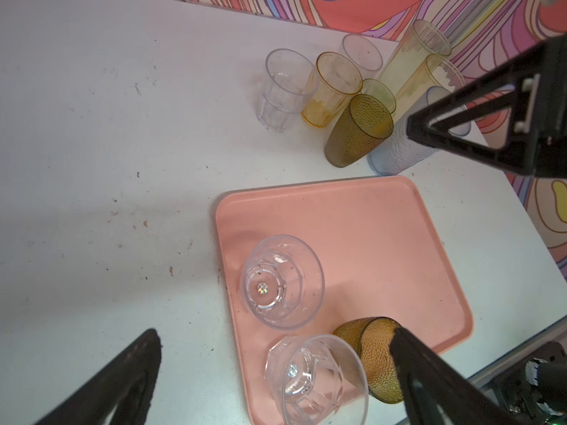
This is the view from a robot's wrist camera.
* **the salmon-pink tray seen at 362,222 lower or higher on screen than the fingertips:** Higher.
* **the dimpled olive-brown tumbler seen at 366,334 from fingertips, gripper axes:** Right 9.4 cm, down 13.0 cm and forward 10.1 cm.
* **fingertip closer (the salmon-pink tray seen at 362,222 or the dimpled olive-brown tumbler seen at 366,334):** The dimpled olive-brown tumbler.
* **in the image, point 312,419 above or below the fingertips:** Below.
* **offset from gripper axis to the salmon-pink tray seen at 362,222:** Right 14.4 cm and down 10.8 cm.
